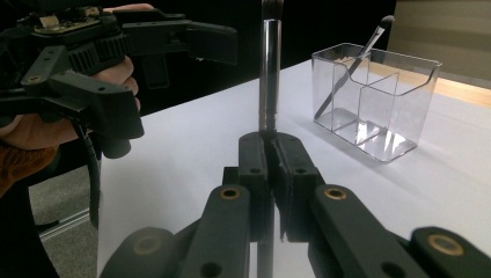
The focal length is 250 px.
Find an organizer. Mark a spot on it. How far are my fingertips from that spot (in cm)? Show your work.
Where the fingertips would meet: pixel (265, 153), depth ~ 11.2 cm
Organizer: pixel (382, 124), depth ~ 25.8 cm
Forward = object depth - fingertip depth = 25.8 - 11.2 = 14.6 cm
Right of the fingertips ~ 13.3 cm
Down from the fingertips ~ -2.1 cm
Distance = sqrt(forward**2 + right**2 + down**2) = sqrt(14.6**2 + 13.3**2 + (-2.1)**2) = 19.9 cm
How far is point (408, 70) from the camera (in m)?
0.268
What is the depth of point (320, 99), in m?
0.336
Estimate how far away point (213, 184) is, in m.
0.298
